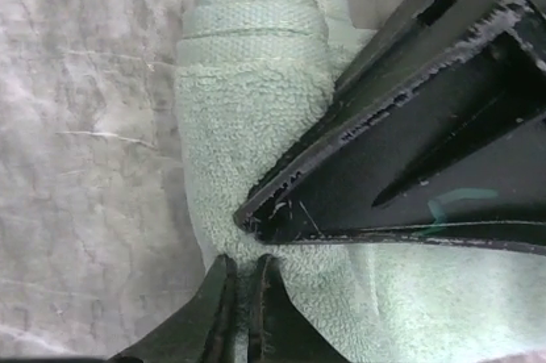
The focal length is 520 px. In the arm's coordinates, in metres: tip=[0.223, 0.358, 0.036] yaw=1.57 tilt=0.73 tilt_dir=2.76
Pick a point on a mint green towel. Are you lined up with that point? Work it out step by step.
Mint green towel: pixel (262, 50)
Going straight down, the gripper lands at: (225, 244)
Offset right in the image ≈ 0.002 m
Offset up in the image ≈ 0.060 m
Image right, in the arm's axes = (cos(yaw), sin(yaw)) = (cos(1.57), sin(1.57)) = (0.001, 1.000)
Image up, in the arm's axes = (-sin(yaw), cos(yaw)) = (-1.000, 0.001)
Move = offset right · image right + offset up · image up = 0.002 · (0.001, 1.000) + 0.060 · (-1.000, 0.001) = (-0.060, 0.002) m
Goal = tip + move = (0.223, 0.358) + (-0.060, 0.002) = (0.163, 0.360) m
Length of the move = √((-0.060)² + 0.002²) = 0.060 m
Lined up (within 0.02 m)? 0.060 ≥ 0.02, so no
